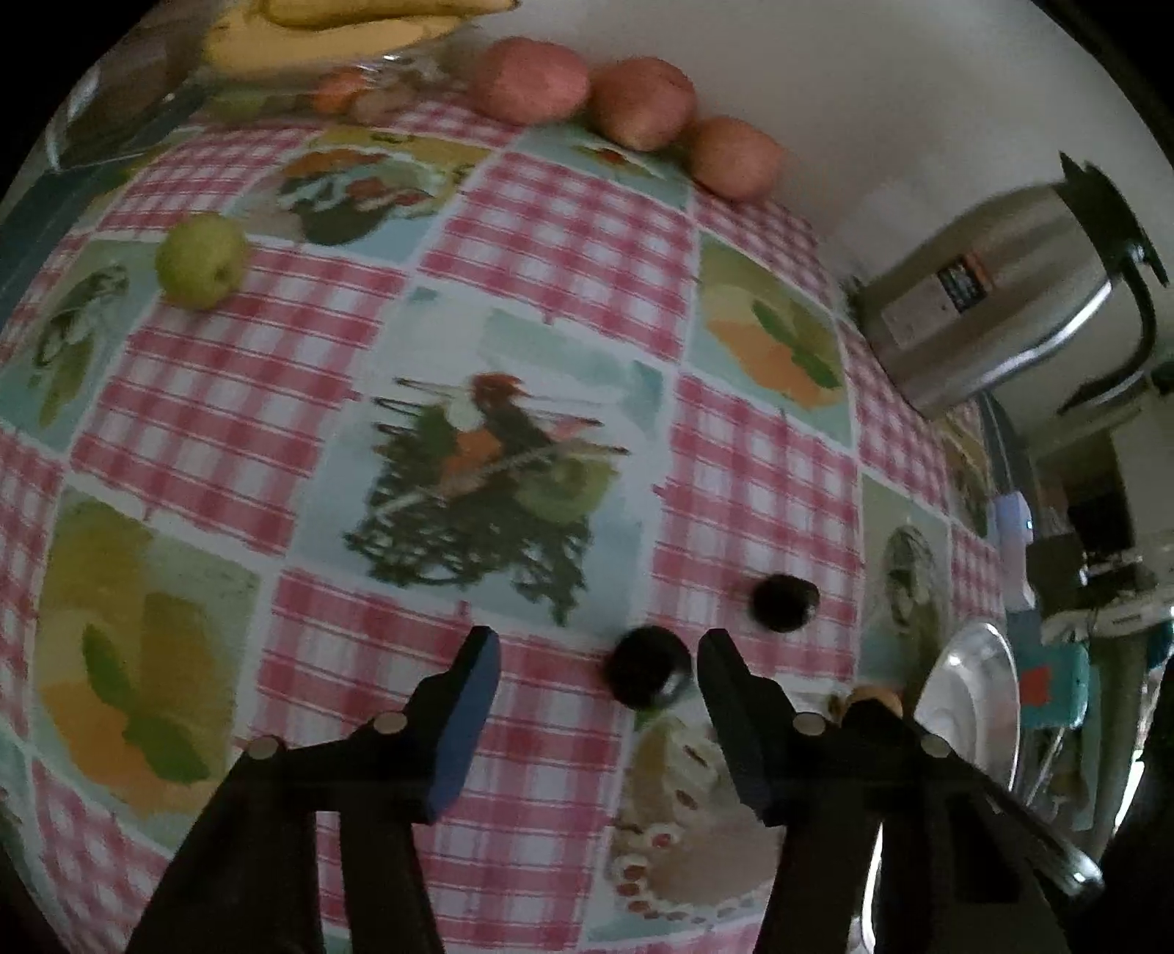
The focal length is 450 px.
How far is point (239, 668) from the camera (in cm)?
10.2
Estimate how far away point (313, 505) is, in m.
0.125
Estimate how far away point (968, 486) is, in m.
0.291
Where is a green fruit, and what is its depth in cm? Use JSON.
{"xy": [569, 492], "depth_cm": 15.8}
